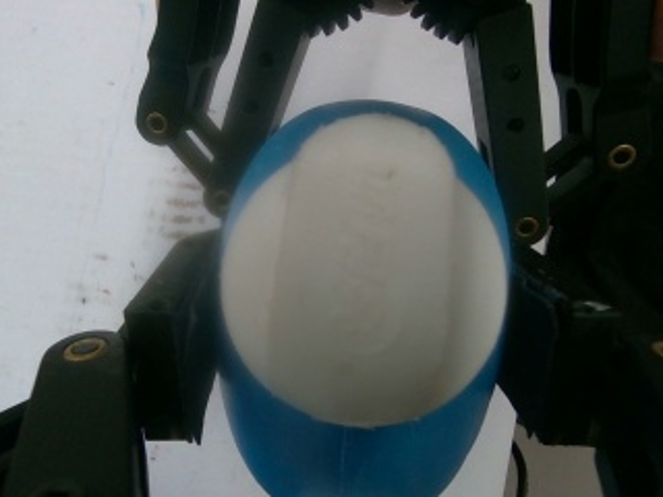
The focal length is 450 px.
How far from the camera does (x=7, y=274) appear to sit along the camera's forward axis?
11.77 inches

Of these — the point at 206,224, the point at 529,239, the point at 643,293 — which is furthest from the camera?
the point at 643,293

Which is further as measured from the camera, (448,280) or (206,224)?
(206,224)

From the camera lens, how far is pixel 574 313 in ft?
0.23

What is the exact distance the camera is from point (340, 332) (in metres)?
0.07

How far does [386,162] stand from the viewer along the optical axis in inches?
2.85

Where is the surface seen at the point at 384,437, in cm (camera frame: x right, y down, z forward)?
(0.9, 3.2, 7.6)

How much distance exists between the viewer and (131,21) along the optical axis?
0.32 metres

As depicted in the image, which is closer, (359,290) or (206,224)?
(359,290)

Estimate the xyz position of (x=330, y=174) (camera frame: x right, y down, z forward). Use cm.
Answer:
(0.0, -1.2, 7.2)

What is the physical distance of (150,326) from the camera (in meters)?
0.07

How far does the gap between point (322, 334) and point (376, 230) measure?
0.060ft

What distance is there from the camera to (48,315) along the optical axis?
29.6 centimetres

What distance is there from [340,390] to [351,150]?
1.52 inches

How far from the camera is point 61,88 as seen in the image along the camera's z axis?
31.4 cm

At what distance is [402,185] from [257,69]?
35 mm

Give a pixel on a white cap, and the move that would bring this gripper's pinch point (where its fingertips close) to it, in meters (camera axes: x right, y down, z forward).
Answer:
(365, 301), offset (0.003, 0.001, -0.043)
